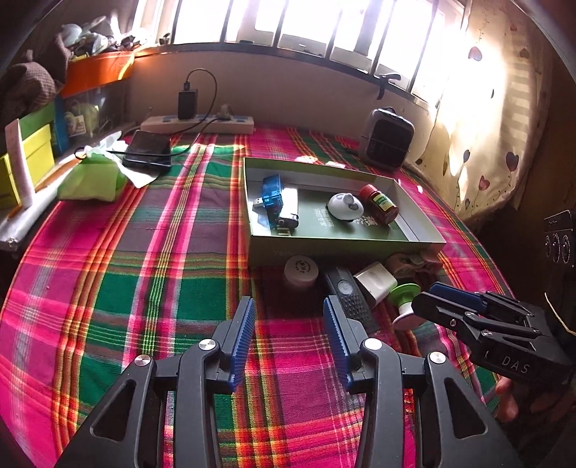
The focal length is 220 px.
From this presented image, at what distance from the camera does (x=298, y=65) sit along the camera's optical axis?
1.437ft

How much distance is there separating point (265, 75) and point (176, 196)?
44.0 cm

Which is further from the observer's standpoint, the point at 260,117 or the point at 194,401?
the point at 260,117

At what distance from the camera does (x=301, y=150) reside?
42.5 cm

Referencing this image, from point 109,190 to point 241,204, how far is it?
166mm

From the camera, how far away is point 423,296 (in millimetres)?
142

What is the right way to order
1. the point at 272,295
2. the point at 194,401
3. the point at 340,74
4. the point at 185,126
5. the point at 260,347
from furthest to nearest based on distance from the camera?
1. the point at 340,74
2. the point at 185,126
3. the point at 272,295
4. the point at 260,347
5. the point at 194,401

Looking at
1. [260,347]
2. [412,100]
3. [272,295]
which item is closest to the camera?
[260,347]

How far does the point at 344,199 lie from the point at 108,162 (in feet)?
0.94

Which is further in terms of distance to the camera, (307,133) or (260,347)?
(307,133)

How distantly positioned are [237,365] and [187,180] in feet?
0.83

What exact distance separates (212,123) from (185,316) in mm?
408

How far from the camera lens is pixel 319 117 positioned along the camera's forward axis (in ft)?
1.79

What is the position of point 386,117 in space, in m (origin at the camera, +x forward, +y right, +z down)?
(0.385, 0.213, -0.272)

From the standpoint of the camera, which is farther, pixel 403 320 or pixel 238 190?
pixel 238 190

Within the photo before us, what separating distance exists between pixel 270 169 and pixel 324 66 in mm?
425

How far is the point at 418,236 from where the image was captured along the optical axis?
280 mm

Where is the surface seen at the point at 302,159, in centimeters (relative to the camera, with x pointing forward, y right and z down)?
(38.5, 2.8, -15.6)

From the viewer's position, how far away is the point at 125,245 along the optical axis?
0.564 ft

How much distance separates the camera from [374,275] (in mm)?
185

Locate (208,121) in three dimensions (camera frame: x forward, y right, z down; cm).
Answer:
(40.1, -16.7, -26.5)

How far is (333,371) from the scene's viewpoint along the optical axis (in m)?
0.14

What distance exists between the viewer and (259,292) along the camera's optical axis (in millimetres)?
173
